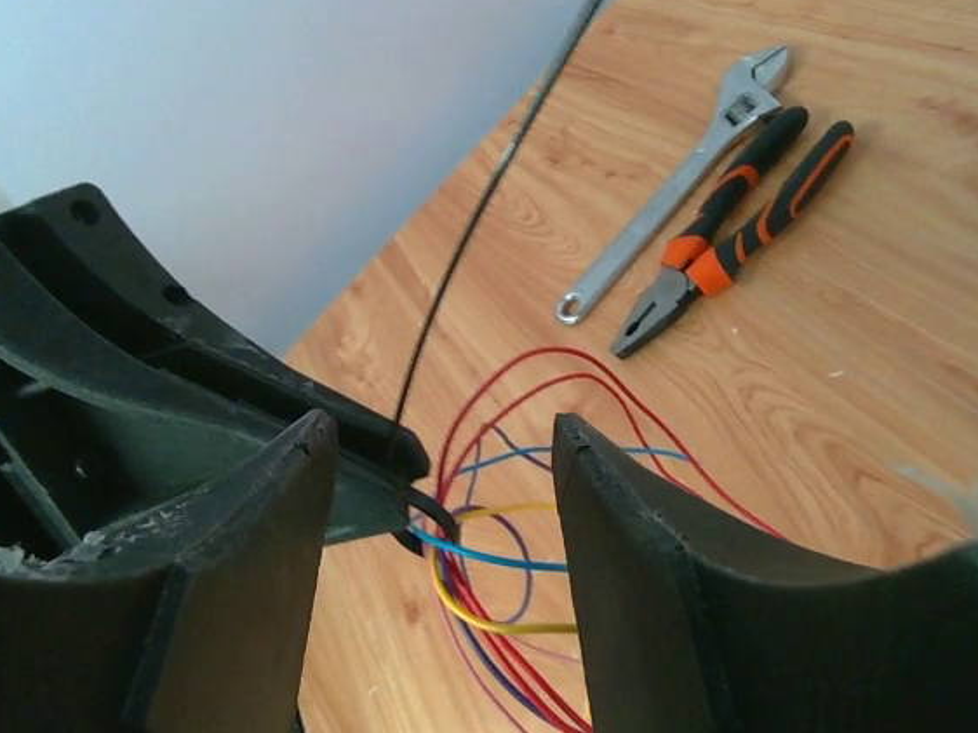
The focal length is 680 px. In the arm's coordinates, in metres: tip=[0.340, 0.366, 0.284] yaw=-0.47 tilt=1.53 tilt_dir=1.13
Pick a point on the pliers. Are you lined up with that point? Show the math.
Pliers: pixel (698, 268)
Going straight down, the gripper lands at: (769, 654)
Offset right in the image ≈ 0.025 m, ignoring height (the point only appears left of the landing spot because of the viewpoint)
Offset up in the image ≈ 0.218 m
Image right, in the arm's axes = (cos(yaw), sin(yaw)) = (cos(-0.47), sin(-0.47)) = (0.892, -0.453)
Image up, in the arm's axes = (-sin(yaw), cos(yaw)) = (0.453, 0.892)
Move = offset right · image right + offset up · image up = 0.025 · (0.892, -0.453) + 0.218 · (0.453, 0.892) = (0.121, 0.183) m
Goal = tip + move = (0.340, 0.366) + (0.121, 0.183) = (0.461, 0.549) m
Length of the move = √(0.121² + 0.183²) = 0.219 m
Lined up (within 0.02 m)? 0.219 ≥ 0.02, so no
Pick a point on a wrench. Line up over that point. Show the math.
Wrench: pixel (749, 103)
Going straight down, the gripper lands at: (769, 654)
Offset right in the image ≈ 0.090 m, ignoring height (the point only appears left of the landing spot because of the viewpoint)
Offset up in the image ≈ 0.342 m
Image right, in the arm's axes = (cos(yaw), sin(yaw)) = (cos(-0.47), sin(-0.47)) = (0.892, -0.453)
Image up, in the arm's axes = (-sin(yaw), cos(yaw)) = (0.453, 0.892)
Move = offset right · image right + offset up · image up = 0.090 · (0.892, -0.453) + 0.342 · (0.453, 0.892) = (0.235, 0.264) m
Goal = tip + move = (0.340, 0.366) + (0.235, 0.264) = (0.575, 0.630) m
Length of the move = √(0.235² + 0.264²) = 0.353 m
Lined up to begin with (within 0.02 m)? 0.353 ≥ 0.02, so no
